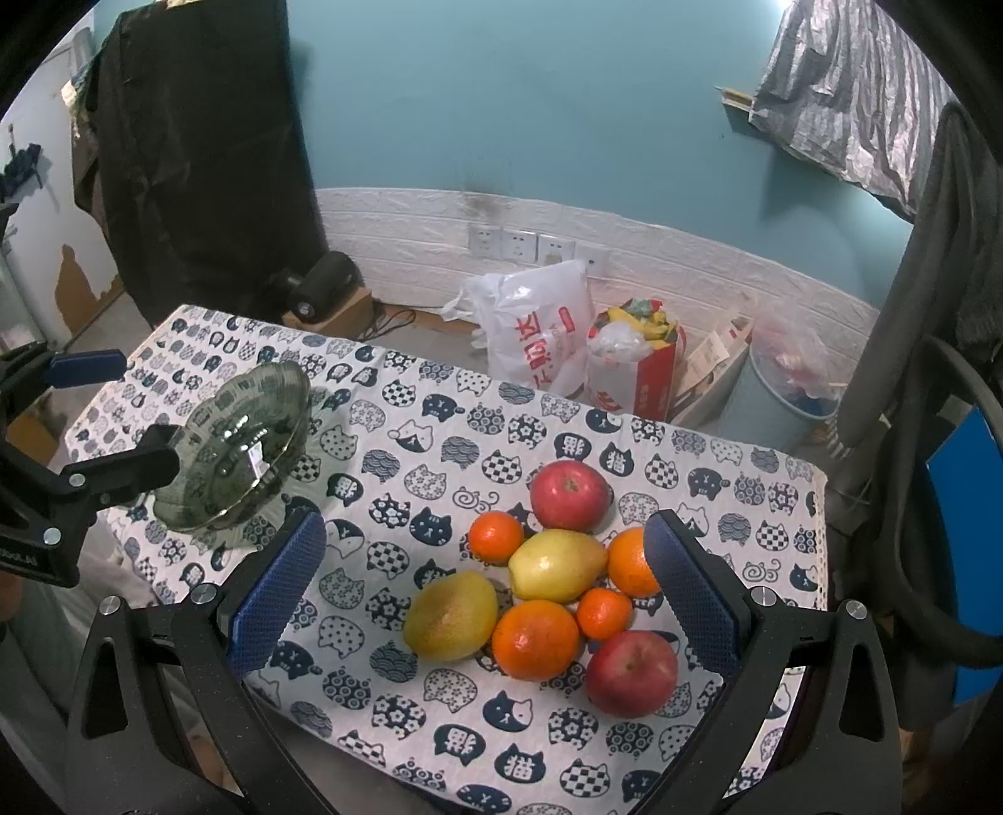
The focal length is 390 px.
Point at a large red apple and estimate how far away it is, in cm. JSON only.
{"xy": [569, 496], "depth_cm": 31.3}
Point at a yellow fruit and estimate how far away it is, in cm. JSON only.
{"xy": [451, 618], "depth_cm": 24.4}
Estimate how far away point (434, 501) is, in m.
0.370
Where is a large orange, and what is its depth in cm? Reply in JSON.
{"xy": [534, 641], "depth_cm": 23.9}
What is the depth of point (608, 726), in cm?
22.0
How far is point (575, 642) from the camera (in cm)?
24.3
